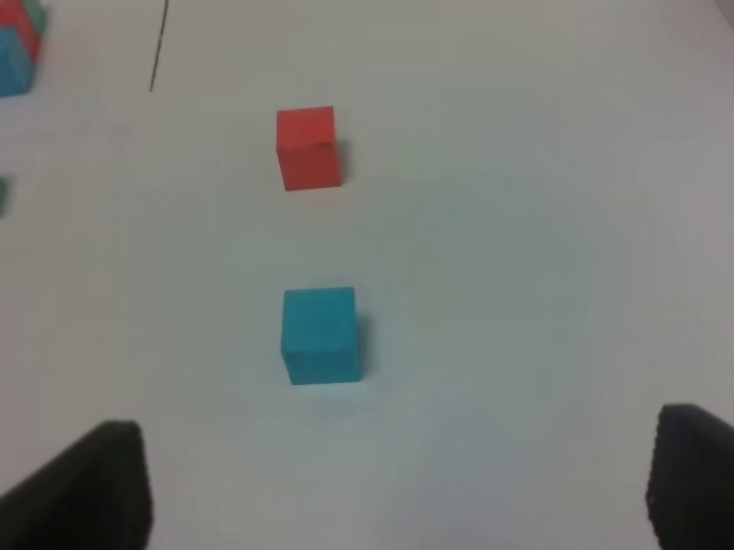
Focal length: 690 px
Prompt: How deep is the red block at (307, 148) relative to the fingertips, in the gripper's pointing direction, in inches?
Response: 13.9 in

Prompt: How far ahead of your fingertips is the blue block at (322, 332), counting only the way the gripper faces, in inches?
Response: 9.0 in

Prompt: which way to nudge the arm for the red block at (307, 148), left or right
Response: Left

